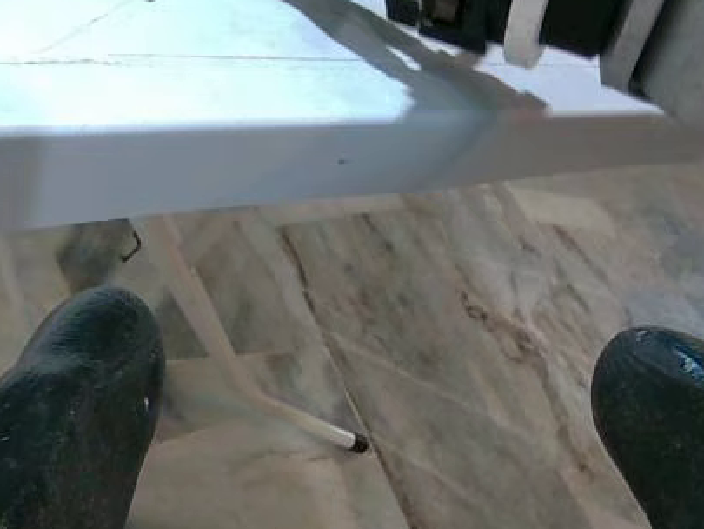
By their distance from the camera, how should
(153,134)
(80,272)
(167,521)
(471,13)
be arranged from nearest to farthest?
(153,134) < (471,13) < (167,521) < (80,272)

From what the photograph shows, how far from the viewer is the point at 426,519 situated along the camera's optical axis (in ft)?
3.229

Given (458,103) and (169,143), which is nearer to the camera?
(169,143)

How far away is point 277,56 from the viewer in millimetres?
257

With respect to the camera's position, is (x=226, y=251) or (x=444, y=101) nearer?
(x=444, y=101)

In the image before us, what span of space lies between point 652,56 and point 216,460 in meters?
0.807

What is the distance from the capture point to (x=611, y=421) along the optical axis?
98 millimetres

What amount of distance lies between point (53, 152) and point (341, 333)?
0.940 metres

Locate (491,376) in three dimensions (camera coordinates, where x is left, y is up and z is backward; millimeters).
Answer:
(-238, -193, -1198)

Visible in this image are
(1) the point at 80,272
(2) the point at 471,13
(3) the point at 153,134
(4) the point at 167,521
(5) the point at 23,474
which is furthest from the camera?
(1) the point at 80,272

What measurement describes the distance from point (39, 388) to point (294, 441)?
0.934m

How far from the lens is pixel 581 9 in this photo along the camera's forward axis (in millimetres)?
228

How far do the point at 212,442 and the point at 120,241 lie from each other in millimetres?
349

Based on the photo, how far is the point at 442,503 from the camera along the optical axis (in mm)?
1009

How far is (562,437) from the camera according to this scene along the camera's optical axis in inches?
46.39

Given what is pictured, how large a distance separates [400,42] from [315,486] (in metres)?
0.768

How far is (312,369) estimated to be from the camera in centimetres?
105.8

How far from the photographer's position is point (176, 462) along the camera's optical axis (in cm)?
89.4

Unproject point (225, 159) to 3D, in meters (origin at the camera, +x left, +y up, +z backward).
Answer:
(0.041, 0.034, -0.228)

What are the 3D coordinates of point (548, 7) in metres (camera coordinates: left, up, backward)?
(-0.063, 0.082, -0.232)

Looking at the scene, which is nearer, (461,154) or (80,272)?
(461,154)

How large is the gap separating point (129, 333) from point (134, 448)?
0.048 feet

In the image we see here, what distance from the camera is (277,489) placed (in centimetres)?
92.3
